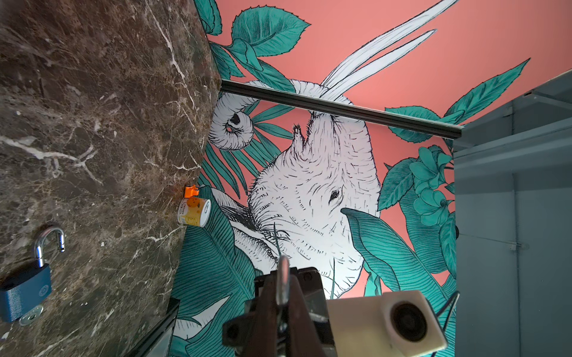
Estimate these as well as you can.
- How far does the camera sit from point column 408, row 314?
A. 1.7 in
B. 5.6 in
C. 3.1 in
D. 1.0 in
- B.
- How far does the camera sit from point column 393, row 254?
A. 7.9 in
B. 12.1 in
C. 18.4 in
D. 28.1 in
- D.
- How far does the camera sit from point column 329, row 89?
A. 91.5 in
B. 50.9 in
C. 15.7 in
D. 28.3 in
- D.
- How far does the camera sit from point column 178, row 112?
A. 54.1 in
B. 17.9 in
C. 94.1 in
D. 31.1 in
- B.
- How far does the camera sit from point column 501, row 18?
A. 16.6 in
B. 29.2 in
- A.
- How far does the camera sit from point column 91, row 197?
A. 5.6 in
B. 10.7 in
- B.
